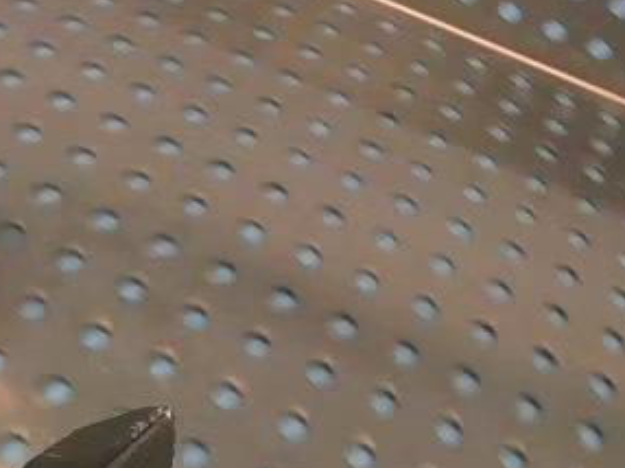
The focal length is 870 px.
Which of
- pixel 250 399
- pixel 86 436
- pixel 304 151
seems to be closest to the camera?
pixel 86 436

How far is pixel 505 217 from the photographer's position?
0.255 metres

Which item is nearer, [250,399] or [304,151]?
[250,399]

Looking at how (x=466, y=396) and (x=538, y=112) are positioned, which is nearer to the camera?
(x=466, y=396)

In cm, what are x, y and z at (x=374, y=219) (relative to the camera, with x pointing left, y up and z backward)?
(-1.7, 0.4, -24.1)

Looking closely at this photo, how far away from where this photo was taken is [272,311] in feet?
0.687

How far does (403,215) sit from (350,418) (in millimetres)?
71

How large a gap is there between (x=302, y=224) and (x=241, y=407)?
0.061m

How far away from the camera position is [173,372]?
191 mm

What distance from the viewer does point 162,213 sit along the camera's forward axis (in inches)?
8.78

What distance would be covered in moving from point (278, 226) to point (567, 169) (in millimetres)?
104

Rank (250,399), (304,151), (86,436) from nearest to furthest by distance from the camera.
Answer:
(86,436)
(250,399)
(304,151)

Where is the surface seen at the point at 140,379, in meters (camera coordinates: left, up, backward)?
(0.038, -0.032, -0.188)

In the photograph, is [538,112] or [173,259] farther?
[538,112]

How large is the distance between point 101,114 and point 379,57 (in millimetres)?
99

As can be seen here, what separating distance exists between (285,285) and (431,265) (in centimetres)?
4.3

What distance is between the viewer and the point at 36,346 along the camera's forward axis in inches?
7.36

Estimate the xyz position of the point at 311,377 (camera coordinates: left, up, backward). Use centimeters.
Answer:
(0.0, -3.3, -20.0)

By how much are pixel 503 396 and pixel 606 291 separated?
0.182 feet

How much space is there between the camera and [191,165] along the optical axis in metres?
0.238

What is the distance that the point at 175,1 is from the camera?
0.950ft

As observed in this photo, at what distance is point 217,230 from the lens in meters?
0.223

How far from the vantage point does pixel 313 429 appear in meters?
0.189
